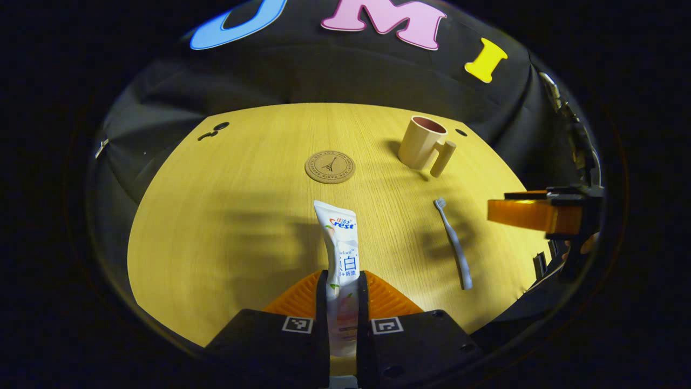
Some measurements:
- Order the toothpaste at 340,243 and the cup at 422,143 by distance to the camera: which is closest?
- The toothpaste
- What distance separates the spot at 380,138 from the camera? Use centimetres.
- 40.0 cm
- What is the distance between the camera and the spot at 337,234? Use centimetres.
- 13.4 cm
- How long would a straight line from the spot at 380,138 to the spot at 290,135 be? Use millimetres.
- 221 mm
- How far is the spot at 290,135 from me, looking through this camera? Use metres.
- 0.369 m
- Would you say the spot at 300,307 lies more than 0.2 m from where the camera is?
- No
